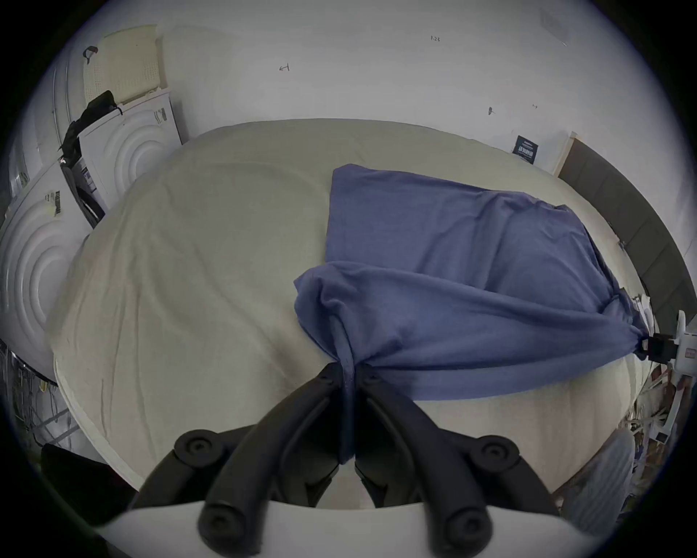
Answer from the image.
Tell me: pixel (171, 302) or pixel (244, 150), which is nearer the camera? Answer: pixel (171, 302)
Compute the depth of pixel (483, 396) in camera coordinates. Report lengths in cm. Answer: ~14 cm
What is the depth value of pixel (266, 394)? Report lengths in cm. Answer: ~14 cm
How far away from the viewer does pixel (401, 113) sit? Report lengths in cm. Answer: ~72 cm
